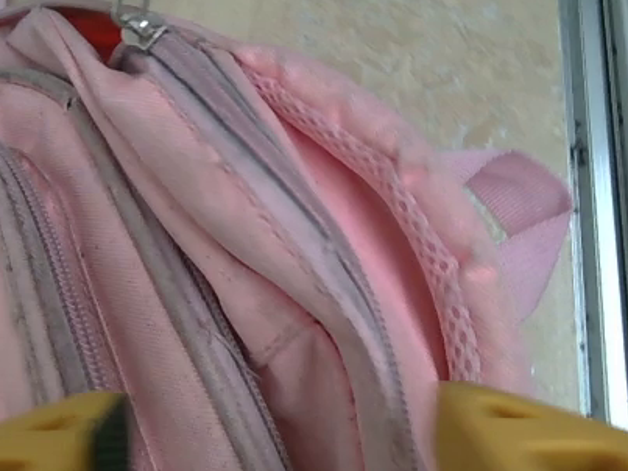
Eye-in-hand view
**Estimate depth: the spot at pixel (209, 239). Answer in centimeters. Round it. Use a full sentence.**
Seen from the camera, the spot at pixel (209, 239) lies at a depth of 14 cm.

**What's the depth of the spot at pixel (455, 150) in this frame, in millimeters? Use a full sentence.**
The spot at pixel (455, 150) sits 274 mm from the camera.

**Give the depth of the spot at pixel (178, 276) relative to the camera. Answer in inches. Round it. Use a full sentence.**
The estimated depth of the spot at pixel (178, 276) from the camera is 6 in.

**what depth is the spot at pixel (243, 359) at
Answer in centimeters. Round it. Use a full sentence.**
Looking through the camera, the spot at pixel (243, 359) is about 14 cm away.

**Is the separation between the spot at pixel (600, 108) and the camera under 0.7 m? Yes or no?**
yes

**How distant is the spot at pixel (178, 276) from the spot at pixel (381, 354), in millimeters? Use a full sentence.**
The segment joining the spot at pixel (381, 354) and the spot at pixel (178, 276) has a length of 51 mm.

